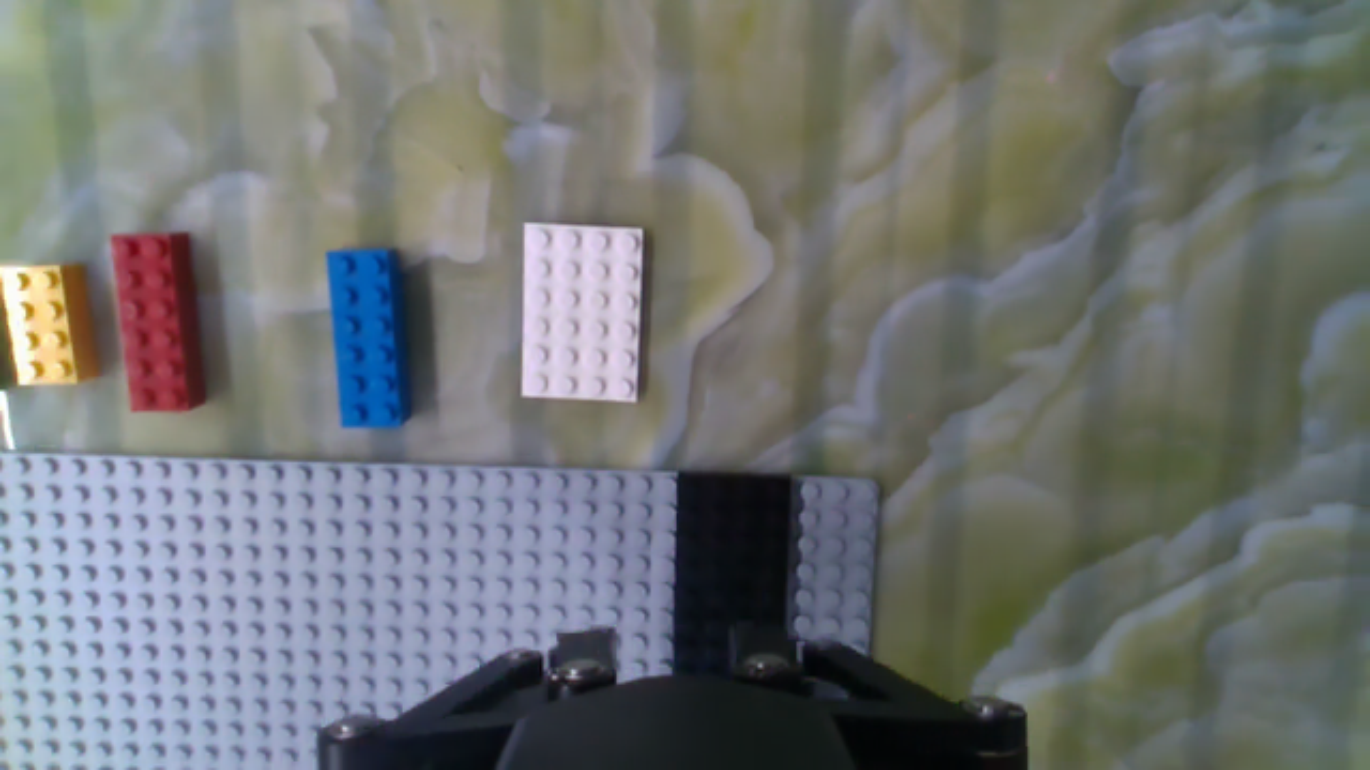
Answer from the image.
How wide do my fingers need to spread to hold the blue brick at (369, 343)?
19 millimeters

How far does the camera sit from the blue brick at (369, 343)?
259 millimeters

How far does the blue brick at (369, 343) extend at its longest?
47 millimeters

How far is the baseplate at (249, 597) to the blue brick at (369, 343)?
88 millimeters

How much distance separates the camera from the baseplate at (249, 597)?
282 millimeters

